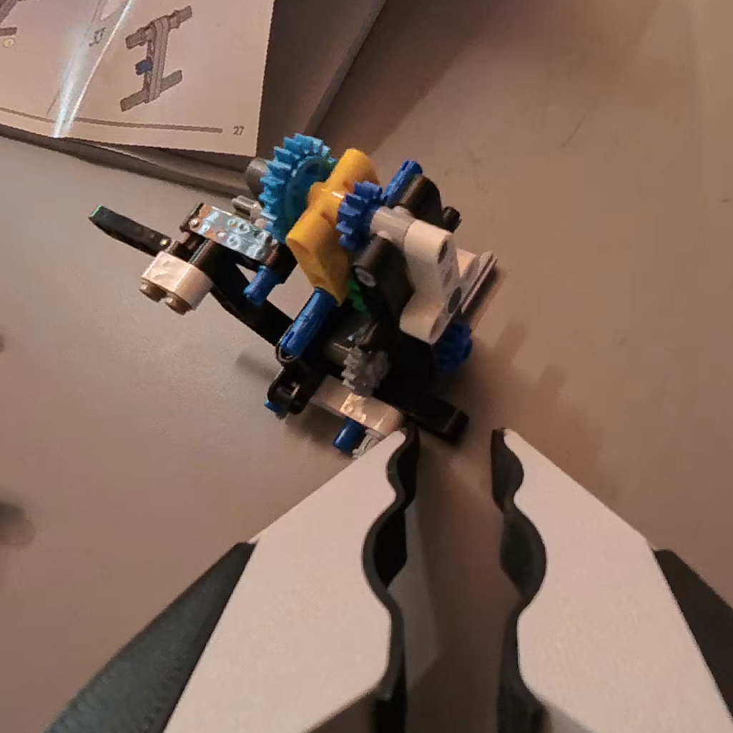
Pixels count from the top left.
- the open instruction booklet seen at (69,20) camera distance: 26.8 cm
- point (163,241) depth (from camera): 16.2 cm
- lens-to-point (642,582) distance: 7.6 cm
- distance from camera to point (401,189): 12.9 cm
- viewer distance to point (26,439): 19.2 cm
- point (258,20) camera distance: 19.5 cm
